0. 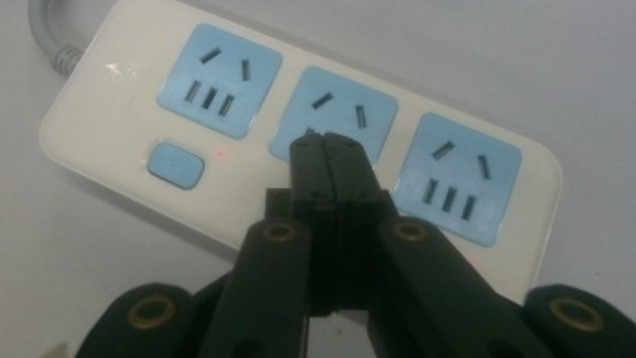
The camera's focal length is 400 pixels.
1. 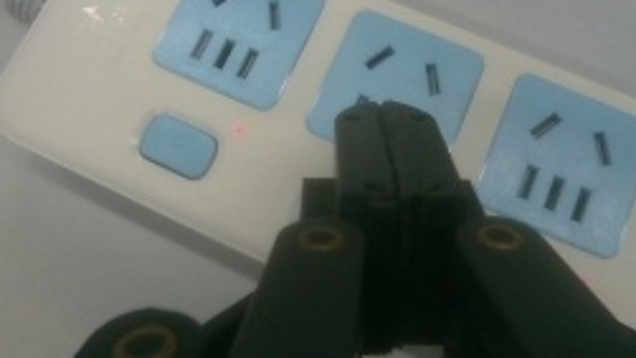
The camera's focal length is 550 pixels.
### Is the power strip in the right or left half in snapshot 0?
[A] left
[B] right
[A]

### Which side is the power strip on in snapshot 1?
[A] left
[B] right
[A]

